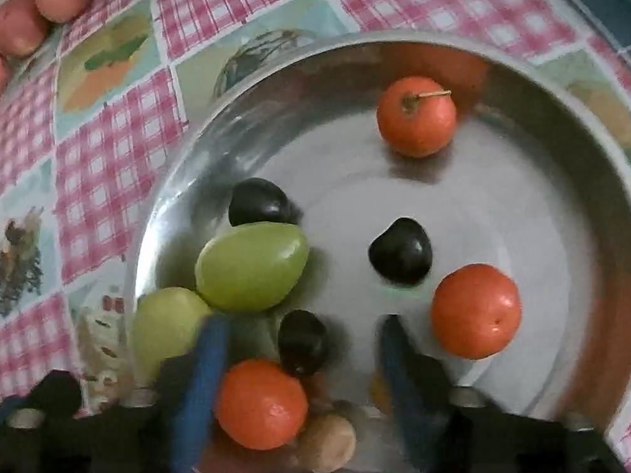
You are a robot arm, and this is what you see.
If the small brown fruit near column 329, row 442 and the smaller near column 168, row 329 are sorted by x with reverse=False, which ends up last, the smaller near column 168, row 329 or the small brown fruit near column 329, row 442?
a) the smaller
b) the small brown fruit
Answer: b) the small brown fruit
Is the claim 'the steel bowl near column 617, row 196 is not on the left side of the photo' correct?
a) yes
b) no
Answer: a) yes
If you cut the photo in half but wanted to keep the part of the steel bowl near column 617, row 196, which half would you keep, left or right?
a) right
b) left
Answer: a) right
